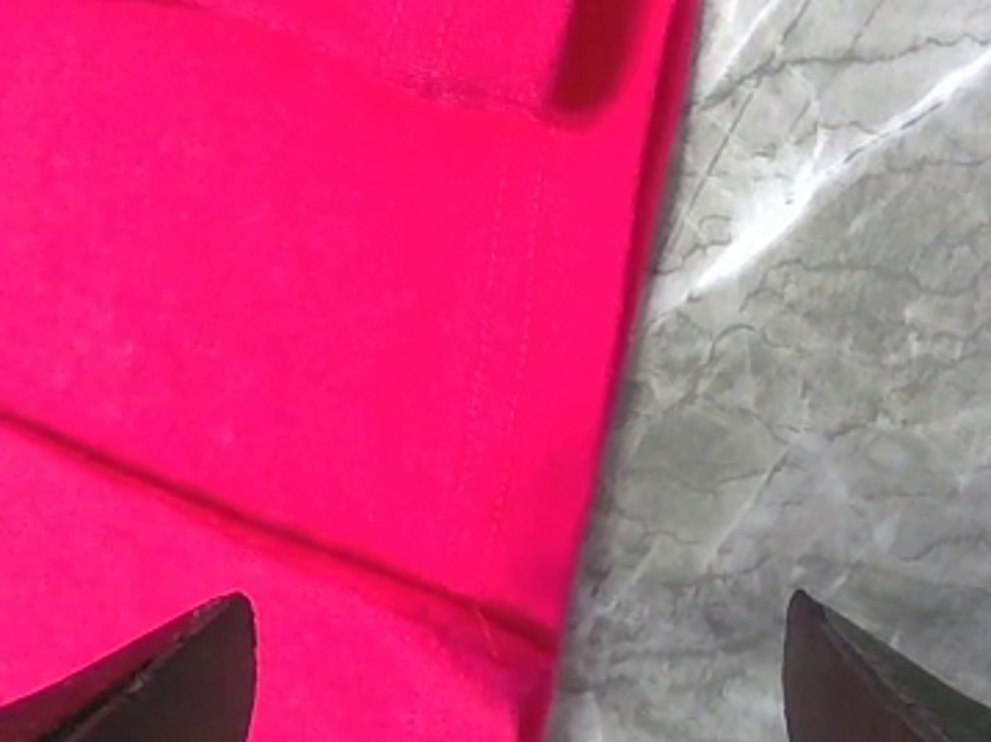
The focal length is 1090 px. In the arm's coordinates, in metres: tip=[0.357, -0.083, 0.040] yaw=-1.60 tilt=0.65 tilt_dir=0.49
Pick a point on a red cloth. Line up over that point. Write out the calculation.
Red cloth: pixel (153, 213)
Where the gripper would land: (577, 558)
Gap right in the image: about -0.077 m
Gap up in the image: about 0.052 m
Image right, in the arm's axes = (cos(yaw), sin(yaw)) = (cos(-1.60), sin(-1.60)) = (-0.029, -1.000)
Image up, in the arm's axes = (-sin(yaw), cos(yaw)) = (1.000, -0.029)
Move = gap right * image right + gap up * image up = -0.077 * (-0.029, -1.000) + 0.052 * (1.000, -0.029) = (0.054, 0.075) m
New position = tip + move = (0.357, -0.083) + (0.054, 0.075) = (0.411, -0.008) m
Distance to move = sqrt(0.054^2 + 0.075^2) = 0.092 m
Lined up before moving (within 0.02 m)? 0.092 >= 0.02, so no
